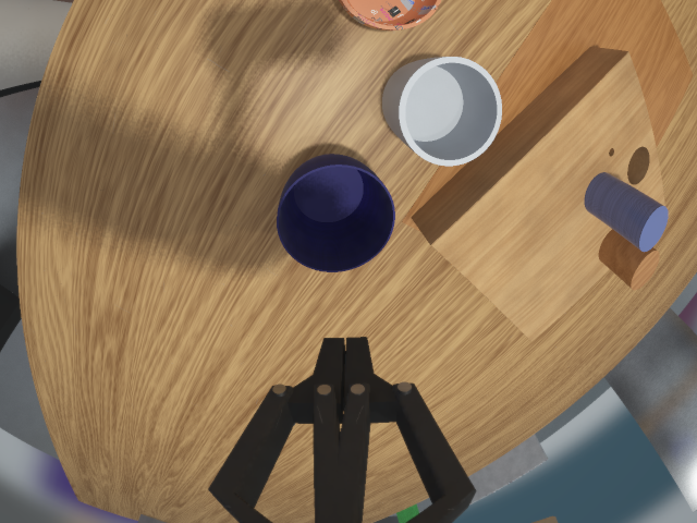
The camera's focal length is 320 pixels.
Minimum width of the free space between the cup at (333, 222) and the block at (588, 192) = 3.2 cm
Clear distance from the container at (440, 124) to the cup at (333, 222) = 2.3 cm
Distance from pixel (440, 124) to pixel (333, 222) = 9.7 cm
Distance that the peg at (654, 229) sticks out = 5.9 cm
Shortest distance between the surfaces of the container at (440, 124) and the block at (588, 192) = 2.5 cm
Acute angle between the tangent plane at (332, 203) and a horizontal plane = 0 degrees
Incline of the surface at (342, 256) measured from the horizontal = 87 degrees
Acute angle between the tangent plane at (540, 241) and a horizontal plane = 0 degrees
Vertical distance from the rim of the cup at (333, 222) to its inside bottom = 4.7 cm
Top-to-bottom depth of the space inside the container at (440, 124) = 3.9 cm
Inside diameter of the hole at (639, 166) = 3.5 cm
